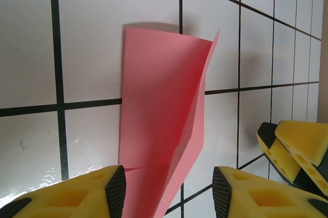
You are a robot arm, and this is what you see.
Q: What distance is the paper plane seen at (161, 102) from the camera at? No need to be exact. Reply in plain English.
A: About 7 in.
